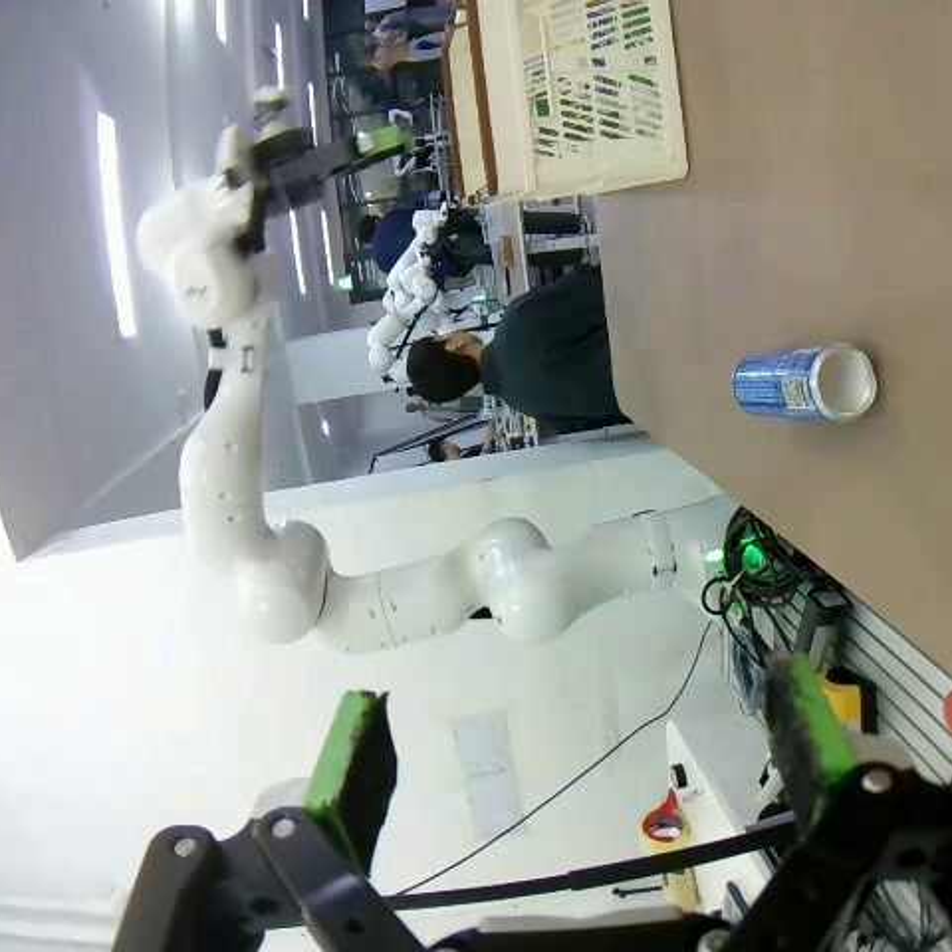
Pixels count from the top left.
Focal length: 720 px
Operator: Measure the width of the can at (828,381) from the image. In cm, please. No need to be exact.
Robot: 5 cm
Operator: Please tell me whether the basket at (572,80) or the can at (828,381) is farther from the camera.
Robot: the basket
